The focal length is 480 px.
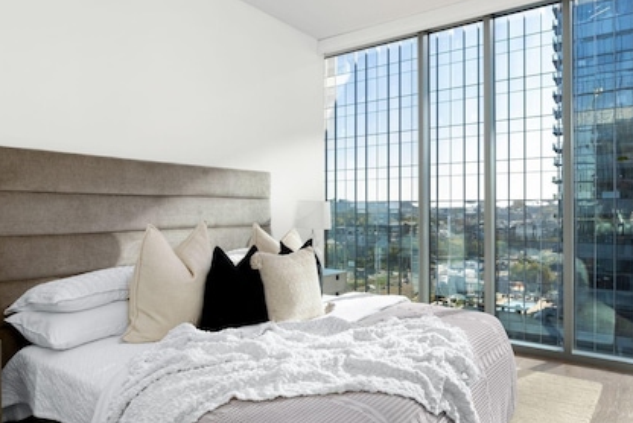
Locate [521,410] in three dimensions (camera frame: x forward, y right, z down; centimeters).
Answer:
(261, 114, 110)

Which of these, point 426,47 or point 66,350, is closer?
point 66,350

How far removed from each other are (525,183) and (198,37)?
8.70ft

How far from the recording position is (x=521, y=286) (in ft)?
12.0

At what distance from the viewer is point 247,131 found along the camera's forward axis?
392cm

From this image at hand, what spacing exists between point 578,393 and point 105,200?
301 cm

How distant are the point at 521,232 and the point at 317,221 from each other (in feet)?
5.41

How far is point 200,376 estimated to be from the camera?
5.46 feet

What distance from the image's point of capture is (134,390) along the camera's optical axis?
1.66m

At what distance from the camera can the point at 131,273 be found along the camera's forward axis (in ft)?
8.58

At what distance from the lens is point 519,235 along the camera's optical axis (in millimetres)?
3678

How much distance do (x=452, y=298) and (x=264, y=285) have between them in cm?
204

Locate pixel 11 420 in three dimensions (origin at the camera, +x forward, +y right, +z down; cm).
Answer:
(240, -148, 102)

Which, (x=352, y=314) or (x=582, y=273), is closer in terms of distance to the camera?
(x=352, y=314)

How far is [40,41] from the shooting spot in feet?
8.88

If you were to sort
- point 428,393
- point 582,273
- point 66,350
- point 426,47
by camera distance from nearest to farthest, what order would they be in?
1. point 428,393
2. point 66,350
3. point 582,273
4. point 426,47

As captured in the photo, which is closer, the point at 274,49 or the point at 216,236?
the point at 216,236

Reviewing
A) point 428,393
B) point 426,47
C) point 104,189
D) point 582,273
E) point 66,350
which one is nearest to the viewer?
point 428,393

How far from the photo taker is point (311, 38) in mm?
4578

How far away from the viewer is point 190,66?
11.5 feet

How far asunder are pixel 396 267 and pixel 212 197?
176cm

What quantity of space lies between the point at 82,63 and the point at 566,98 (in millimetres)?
3202

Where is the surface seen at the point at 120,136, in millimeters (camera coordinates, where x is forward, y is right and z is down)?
(3072, -1202, -462)
